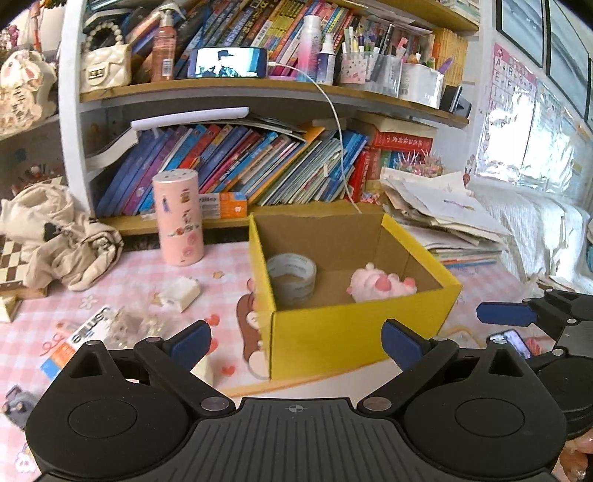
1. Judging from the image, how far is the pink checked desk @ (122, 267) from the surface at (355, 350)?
440 mm
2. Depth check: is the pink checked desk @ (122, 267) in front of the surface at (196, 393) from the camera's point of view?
Nope
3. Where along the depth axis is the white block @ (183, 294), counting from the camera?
384 mm
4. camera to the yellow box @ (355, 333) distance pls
290 mm
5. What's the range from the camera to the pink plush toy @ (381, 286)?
358 mm
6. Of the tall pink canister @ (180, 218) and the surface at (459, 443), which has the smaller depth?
The surface at (459, 443)
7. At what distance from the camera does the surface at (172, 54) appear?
371 mm
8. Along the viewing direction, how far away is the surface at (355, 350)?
309 mm
